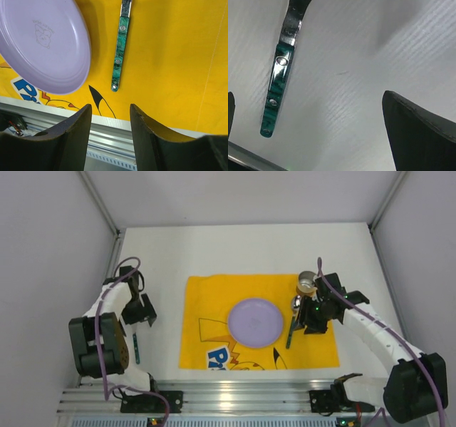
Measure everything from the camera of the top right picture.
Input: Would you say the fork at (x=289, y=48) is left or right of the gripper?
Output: left
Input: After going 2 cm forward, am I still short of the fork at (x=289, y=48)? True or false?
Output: True
